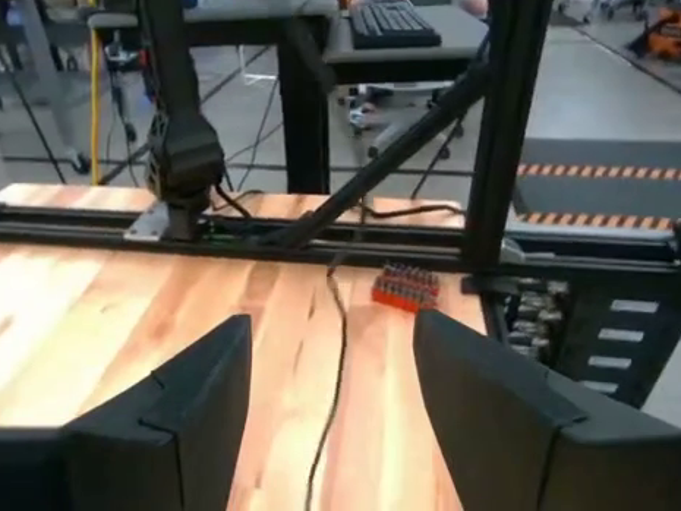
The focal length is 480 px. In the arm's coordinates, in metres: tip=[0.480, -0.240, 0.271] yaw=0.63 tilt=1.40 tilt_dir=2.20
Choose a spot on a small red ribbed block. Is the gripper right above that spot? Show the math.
Small red ribbed block: at (406, 287)
Spot straight below the gripper: below the image
Error right in the image ≈ 0.107 m
Error up in the image ≈ 0.349 m
Image right, in the arm's axes = (cos(yaw), sin(yaw)) = (cos(0.63), sin(0.63)) = (0.808, 0.589)
Image up, in the arm's axes = (-sin(yaw), cos(yaw)) = (-0.589, 0.808)
Move = error right · image right + error up · image up = 0.107 · (0.808, 0.589) + 0.349 · (-0.589, 0.808) = (-0.119, 0.345) m
Target = tip + move = (0.480, -0.240) + (-0.119, 0.345) = (0.361, 0.105) m
Distance to move = √((-0.119)² + 0.345²) = 0.365 m
Lined up (within 0.02 m)? 0.365 ≥ 0.02, so no
